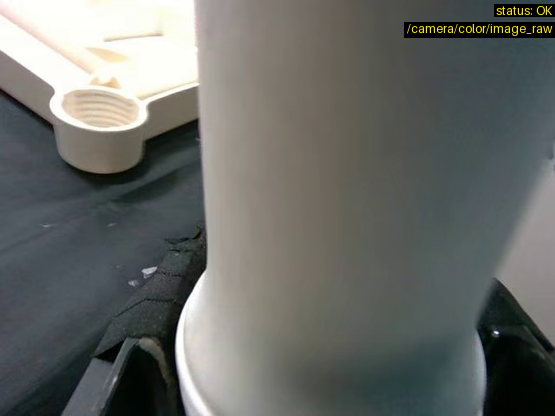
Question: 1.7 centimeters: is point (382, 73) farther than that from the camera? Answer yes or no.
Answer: Yes.

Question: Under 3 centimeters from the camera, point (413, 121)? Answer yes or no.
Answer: No.

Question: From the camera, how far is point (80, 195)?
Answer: 23.2 centimeters.

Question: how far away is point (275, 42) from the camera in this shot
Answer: 4.2 centimeters.

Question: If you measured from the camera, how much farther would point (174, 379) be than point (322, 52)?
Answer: 2.2 centimeters.

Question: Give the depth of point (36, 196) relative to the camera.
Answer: 21.9 centimeters.

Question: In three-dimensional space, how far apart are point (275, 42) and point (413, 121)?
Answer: 1.9 centimeters.

